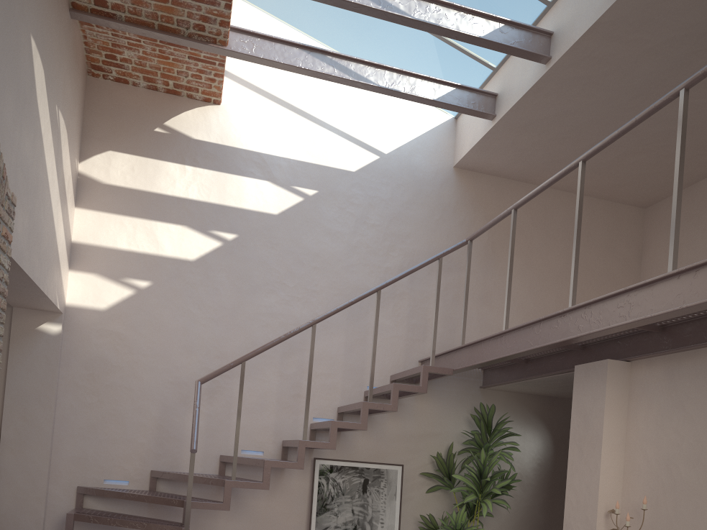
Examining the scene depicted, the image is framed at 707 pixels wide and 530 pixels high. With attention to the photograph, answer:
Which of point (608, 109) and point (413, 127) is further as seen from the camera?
point (413, 127)

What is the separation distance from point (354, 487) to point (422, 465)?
776 millimetres

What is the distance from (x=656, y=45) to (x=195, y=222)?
12.9ft

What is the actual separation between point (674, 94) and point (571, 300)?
1.19 meters

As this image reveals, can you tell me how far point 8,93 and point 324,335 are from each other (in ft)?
10.7

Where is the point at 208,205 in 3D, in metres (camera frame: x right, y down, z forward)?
(-1.33, -0.52, 6.41)

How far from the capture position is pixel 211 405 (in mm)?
5919

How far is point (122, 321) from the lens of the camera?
5.93 metres

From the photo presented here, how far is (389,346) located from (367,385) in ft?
1.49

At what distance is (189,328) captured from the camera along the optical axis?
6061 millimetres

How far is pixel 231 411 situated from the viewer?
5952mm

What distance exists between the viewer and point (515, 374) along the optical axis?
19.8ft

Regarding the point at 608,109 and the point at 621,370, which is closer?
the point at 621,370

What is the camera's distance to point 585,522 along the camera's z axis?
4244mm

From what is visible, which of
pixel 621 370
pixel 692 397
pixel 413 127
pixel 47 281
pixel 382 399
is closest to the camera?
pixel 692 397

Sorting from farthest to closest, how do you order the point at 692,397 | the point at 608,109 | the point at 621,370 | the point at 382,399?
the point at 382,399 > the point at 608,109 > the point at 621,370 > the point at 692,397

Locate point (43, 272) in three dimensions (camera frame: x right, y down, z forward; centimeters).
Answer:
(-226, 7, 496)

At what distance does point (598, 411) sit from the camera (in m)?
4.41

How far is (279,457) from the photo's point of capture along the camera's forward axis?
5.95 meters

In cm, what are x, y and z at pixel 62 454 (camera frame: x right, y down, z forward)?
(-253, 160, 550)

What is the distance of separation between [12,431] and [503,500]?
14.1 feet

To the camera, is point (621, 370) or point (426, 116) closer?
point (621, 370)

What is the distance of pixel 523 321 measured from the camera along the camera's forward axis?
6955mm
